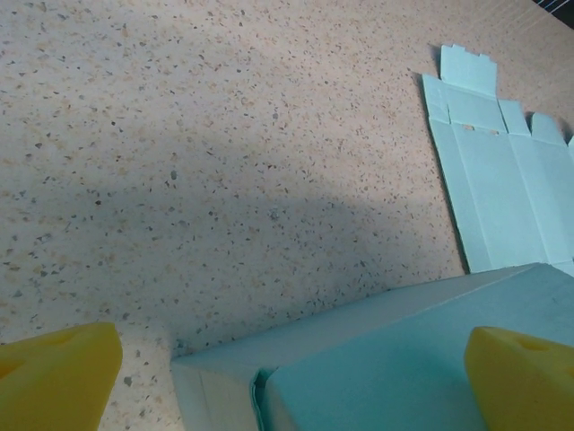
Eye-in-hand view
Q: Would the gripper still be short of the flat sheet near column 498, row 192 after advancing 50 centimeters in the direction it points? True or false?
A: False.
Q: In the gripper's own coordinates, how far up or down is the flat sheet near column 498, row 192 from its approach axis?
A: Shift 6.5 centimeters down.
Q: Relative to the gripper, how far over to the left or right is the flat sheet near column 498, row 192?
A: Roughly 20.5 centimeters to the right.
